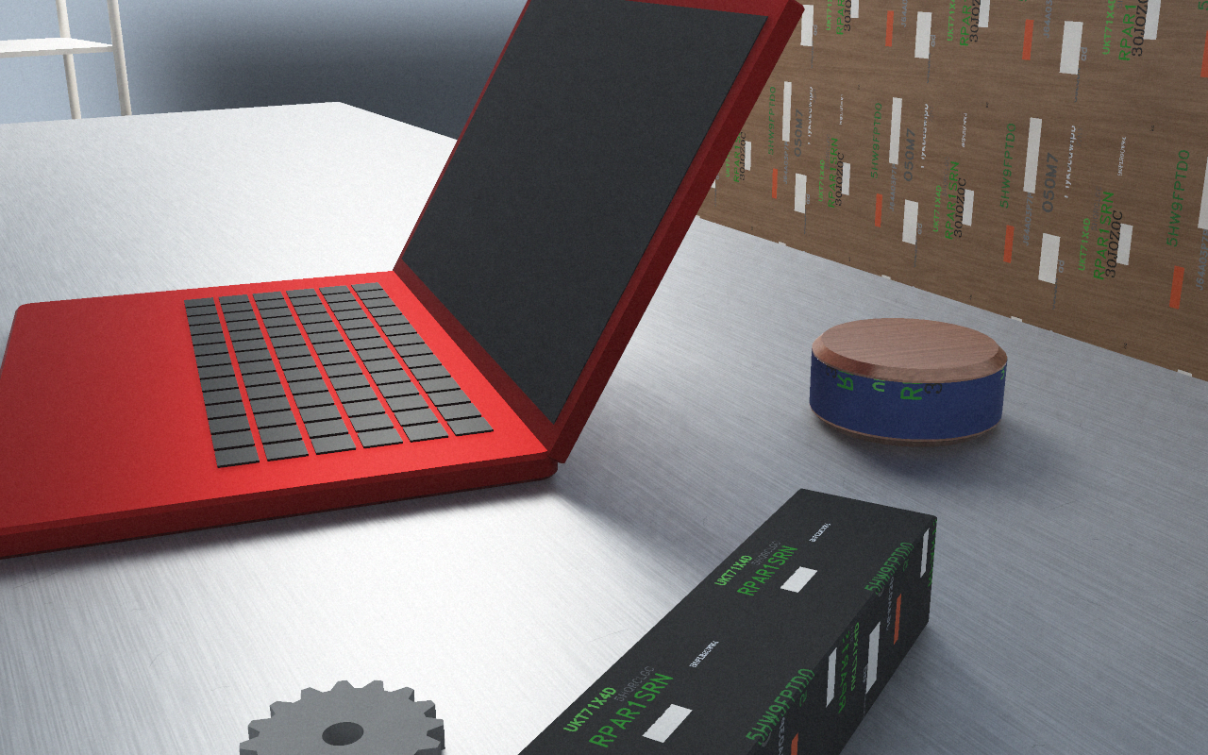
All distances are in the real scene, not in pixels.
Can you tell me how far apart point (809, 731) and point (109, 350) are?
1.509 feet

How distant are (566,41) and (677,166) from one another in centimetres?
20.5

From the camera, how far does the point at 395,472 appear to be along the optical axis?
501mm

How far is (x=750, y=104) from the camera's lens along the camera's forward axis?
19.77 inches

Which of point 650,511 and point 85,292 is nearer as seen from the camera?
point 650,511

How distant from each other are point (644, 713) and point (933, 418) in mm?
285

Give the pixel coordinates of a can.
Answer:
(907,381)

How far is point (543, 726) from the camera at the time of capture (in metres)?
0.36

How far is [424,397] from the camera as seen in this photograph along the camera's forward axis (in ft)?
1.91

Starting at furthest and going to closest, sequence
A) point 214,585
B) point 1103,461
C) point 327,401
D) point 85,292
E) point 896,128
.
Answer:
point 896,128 > point 85,292 > point 327,401 > point 1103,461 > point 214,585

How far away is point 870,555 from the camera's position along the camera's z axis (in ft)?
1.23

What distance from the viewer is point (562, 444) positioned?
519mm

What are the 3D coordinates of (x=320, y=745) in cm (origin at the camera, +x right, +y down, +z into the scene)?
(-7.4, 9.6, 33.9)

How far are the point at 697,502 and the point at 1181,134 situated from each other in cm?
66.7

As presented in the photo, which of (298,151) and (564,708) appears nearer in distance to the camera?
(564,708)

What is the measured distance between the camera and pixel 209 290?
76.5 centimetres

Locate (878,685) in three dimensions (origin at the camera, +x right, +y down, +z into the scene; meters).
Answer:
(0.078, 0.087, 0.368)

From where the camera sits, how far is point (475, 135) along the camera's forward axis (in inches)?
30.26
